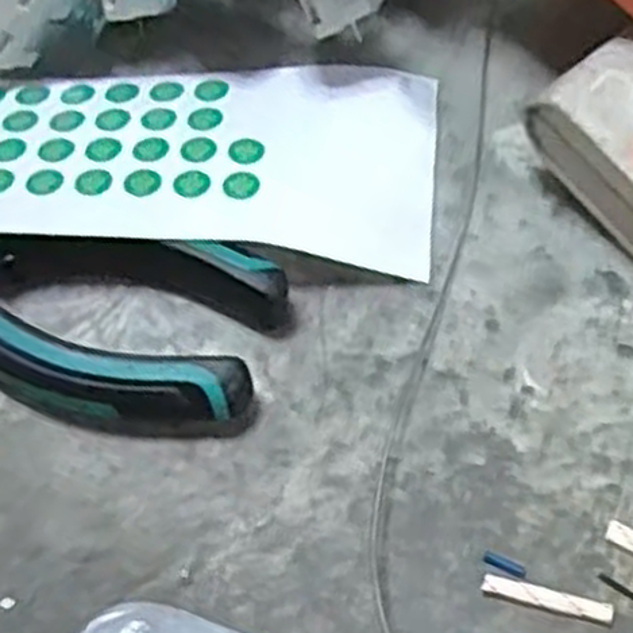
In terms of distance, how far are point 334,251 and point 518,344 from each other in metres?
0.055

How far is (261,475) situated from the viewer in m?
0.254

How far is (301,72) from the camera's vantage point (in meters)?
0.304

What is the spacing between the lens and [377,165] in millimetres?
290

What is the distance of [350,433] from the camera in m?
0.257

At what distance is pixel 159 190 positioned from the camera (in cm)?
27.7

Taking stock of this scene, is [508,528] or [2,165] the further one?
[2,165]

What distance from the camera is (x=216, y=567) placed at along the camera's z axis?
243 millimetres

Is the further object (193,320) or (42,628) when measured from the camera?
(193,320)

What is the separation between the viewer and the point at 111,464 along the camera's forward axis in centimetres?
25.9

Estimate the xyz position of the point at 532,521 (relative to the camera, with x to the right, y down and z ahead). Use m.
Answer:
(0.051, 0.049, 0.242)

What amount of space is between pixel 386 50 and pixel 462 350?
106 millimetres

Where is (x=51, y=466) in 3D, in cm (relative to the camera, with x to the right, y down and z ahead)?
(-6.5, 3.7, 26.1)

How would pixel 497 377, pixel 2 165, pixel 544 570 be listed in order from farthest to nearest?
pixel 2 165
pixel 497 377
pixel 544 570

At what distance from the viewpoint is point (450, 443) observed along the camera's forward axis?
25.4cm

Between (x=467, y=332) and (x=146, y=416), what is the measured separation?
84 millimetres

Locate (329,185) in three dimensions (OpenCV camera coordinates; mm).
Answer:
(4, -36, 284)

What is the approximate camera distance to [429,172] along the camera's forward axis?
29.3 centimetres

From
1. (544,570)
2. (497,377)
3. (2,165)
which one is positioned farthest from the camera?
(2,165)

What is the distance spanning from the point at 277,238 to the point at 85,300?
0.055 m

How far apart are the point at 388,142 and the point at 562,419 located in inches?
3.70

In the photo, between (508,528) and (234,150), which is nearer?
(508,528)
